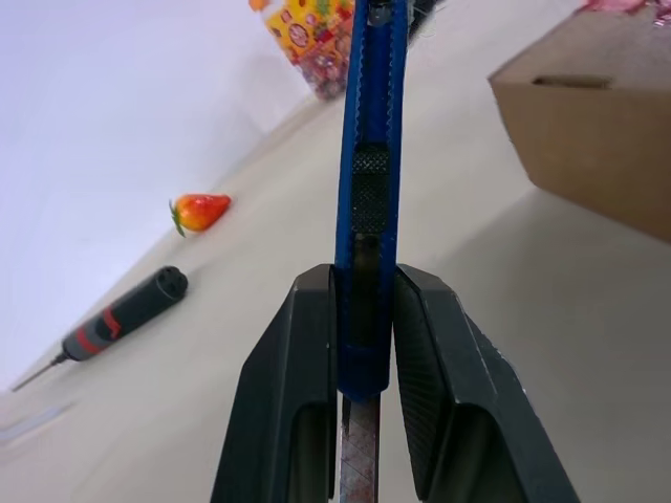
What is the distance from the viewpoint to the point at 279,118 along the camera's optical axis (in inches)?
31.22

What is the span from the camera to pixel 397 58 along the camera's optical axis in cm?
9.4

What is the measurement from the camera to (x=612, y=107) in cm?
12.0

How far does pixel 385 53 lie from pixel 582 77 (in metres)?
0.078

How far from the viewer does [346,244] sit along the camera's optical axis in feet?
0.292

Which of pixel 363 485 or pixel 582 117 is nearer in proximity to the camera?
pixel 363 485

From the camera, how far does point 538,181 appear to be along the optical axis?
180 millimetres

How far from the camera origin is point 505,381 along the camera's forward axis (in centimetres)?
6.3

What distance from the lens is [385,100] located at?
0.093m

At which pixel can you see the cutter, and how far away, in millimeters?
[368, 156], 91 millimeters

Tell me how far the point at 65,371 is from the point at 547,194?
20.19 inches

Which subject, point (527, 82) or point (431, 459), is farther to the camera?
point (527, 82)

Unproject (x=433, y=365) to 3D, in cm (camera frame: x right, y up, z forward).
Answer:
(1.5, -1.7, 6.2)

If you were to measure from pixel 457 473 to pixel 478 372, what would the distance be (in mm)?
16

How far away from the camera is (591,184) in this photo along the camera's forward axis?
0.151 metres

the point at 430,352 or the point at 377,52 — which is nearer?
the point at 430,352

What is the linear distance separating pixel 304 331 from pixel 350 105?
55mm

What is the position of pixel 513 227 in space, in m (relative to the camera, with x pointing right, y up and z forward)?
(0.078, 0.011, 0.180)
